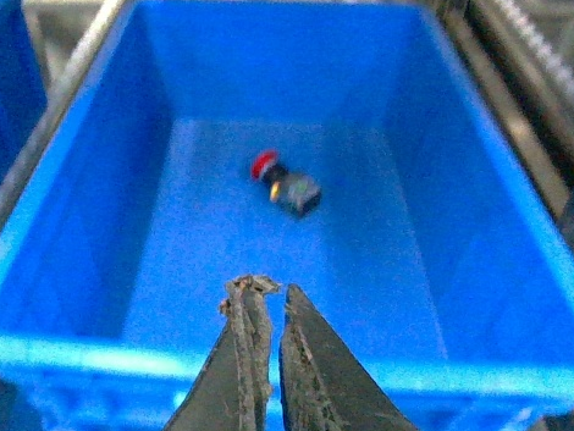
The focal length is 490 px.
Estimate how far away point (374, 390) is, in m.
0.070
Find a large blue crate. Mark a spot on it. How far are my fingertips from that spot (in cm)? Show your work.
Where the fingertips would meet: at (273, 300), depth: about 10.0 cm
Large blue crate: at (431, 255), depth: about 48.0 cm
Ahead = object depth - fingertip depth = 48.0 - 10.0 = 38.0 cm
Right of the fingertips: about 18.7 cm
Down from the fingertips: about 4.1 cm
Total distance = sqrt(ahead^2 + right^2 + down^2) = sqrt(38.0^2 + 18.7^2 + 4.1^2) = 42.5 cm
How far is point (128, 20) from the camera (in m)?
0.556
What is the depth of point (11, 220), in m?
0.314
